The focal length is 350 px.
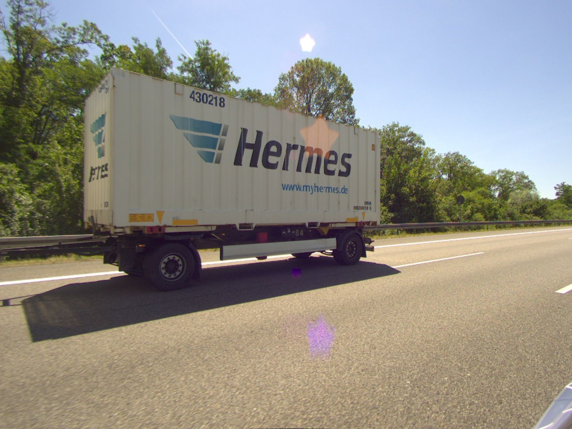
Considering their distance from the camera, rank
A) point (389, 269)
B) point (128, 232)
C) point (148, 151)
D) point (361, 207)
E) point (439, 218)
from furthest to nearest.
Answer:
1. point (439, 218)
2. point (361, 207)
3. point (389, 269)
4. point (128, 232)
5. point (148, 151)

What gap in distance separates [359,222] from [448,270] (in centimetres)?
266

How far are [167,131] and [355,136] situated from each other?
5.35 metres

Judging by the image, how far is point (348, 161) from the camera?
975 cm

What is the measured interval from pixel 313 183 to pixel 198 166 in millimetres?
3108

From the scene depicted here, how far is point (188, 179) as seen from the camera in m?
6.90

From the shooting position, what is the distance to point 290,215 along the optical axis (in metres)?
8.43

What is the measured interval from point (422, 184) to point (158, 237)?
27.2 meters

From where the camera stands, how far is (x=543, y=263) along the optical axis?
9.97 m

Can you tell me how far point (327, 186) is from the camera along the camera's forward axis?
927 cm

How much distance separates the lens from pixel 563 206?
193ft

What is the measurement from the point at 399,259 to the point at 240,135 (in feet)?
20.3

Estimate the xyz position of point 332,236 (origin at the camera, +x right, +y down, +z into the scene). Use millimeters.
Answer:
(1329, 592, 10098)

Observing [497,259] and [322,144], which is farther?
[497,259]

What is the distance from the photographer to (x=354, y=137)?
9.86 meters

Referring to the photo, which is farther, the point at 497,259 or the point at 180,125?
the point at 497,259

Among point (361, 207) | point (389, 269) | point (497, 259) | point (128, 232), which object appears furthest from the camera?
point (497, 259)

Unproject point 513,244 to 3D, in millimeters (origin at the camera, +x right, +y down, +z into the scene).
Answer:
(10229, 1300, 15762)

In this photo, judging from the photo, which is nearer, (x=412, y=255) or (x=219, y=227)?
(x=219, y=227)

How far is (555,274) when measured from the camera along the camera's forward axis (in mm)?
8179

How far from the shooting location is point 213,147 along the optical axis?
23.6ft

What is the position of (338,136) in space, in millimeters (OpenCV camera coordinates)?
(1400, -2036, 9494)

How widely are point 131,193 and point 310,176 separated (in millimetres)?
4098
